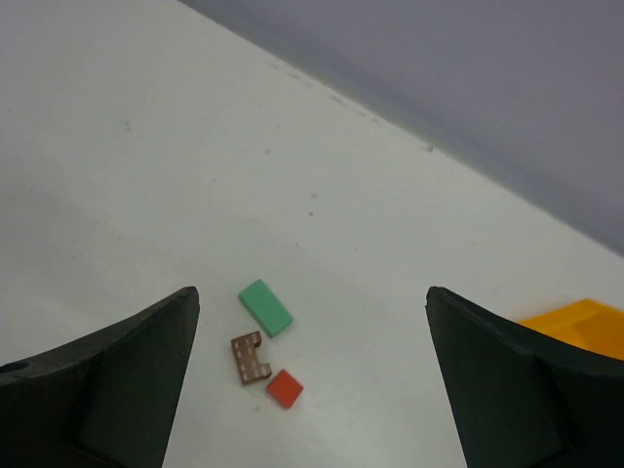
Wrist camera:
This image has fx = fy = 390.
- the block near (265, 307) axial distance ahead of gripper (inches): 4.7
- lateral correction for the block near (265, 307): left
